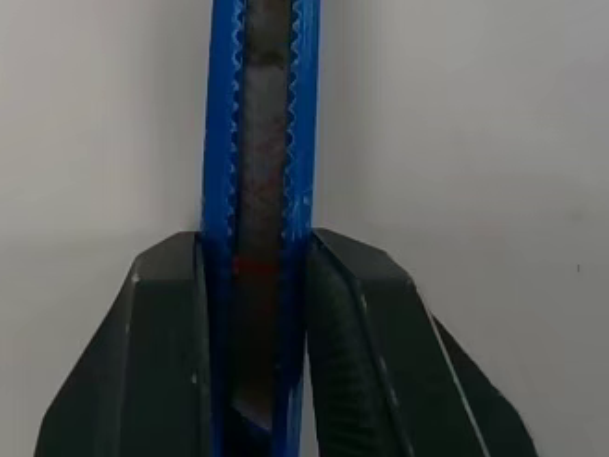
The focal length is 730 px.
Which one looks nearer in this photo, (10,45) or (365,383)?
(365,383)

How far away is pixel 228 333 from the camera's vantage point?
0.092 meters

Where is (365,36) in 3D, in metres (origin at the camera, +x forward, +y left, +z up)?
(0.103, -0.008, 0.027)

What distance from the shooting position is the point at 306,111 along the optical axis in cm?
9.4

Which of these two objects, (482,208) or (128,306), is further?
(482,208)

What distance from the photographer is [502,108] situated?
0.105 meters

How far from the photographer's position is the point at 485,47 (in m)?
0.105

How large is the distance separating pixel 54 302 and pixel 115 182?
19 mm

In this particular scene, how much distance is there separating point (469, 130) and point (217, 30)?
0.124ft

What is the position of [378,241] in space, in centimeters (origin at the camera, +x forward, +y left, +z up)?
(10.4, -1.0, -0.2)

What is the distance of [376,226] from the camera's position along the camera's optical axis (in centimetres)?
10.4

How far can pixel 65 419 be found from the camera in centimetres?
6.4

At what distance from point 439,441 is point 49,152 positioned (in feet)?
0.215

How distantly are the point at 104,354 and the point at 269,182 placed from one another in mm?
33

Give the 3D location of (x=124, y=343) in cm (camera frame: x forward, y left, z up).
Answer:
(6.9, 1.7, -1.1)

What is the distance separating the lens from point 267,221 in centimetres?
9.3

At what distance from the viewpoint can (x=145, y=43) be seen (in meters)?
0.100

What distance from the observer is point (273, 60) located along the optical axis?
3.66 inches

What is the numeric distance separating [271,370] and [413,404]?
3.0cm

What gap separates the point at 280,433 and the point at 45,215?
4.4cm
